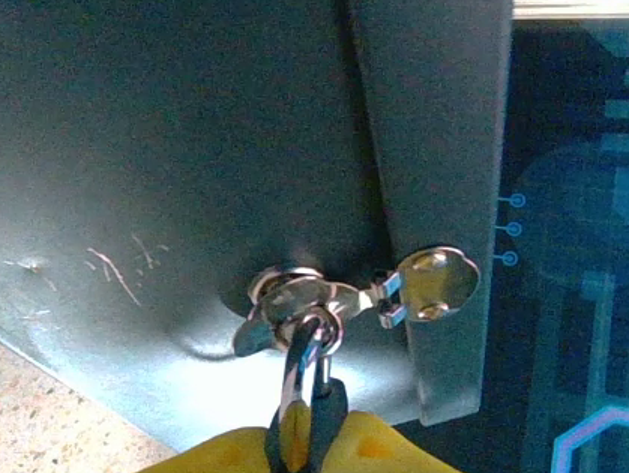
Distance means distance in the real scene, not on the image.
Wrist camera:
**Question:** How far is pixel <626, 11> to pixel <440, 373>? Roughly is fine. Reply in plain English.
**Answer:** Looks like 774 mm.

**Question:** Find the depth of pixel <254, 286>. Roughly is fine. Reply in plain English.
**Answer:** That's 91 mm.

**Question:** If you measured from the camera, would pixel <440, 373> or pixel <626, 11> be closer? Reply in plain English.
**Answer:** Pixel <440, 373> is nearer.

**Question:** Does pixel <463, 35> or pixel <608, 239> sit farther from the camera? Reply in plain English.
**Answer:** The farther one is pixel <608, 239>.

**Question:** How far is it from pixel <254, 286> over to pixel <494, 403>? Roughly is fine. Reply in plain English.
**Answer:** Estimated: 645 mm.

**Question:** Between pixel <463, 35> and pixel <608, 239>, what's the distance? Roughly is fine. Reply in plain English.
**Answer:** Straight line: 705 mm.

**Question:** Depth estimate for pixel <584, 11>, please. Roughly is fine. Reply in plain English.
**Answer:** The depth is 752 mm.

